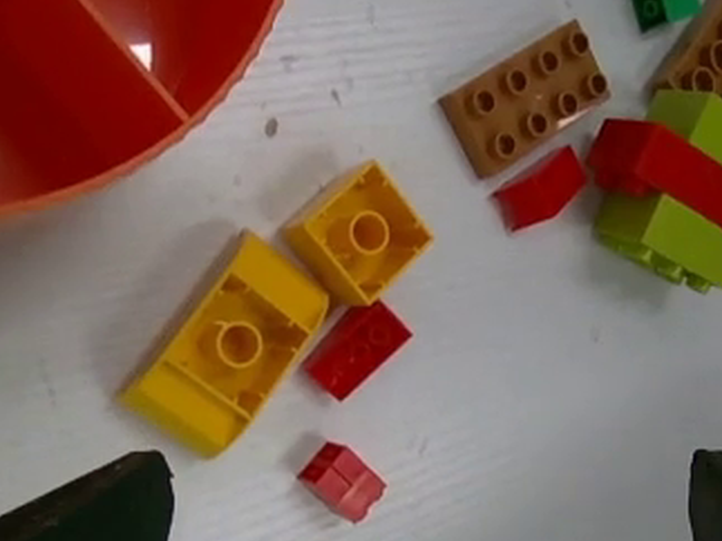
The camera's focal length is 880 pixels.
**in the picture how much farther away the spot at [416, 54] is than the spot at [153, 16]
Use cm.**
About 5.2 centimetres.

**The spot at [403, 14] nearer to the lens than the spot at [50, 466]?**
Nope.

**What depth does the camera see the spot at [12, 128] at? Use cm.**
About 23.5 centimetres.

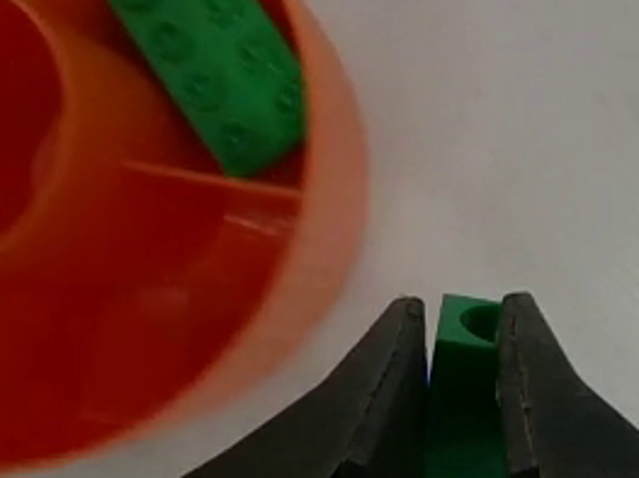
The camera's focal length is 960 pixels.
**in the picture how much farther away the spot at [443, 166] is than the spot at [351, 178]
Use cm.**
About 5.3 centimetres.

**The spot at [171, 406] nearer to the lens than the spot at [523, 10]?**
Yep.

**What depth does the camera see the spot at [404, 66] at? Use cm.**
About 30.7 centimetres.

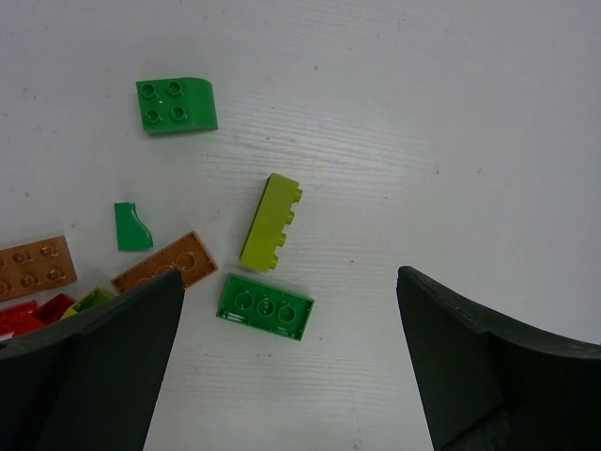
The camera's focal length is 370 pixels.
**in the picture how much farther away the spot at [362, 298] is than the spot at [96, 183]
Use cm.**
About 3.8 centimetres.

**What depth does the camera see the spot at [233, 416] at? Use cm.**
About 27.4 centimetres.

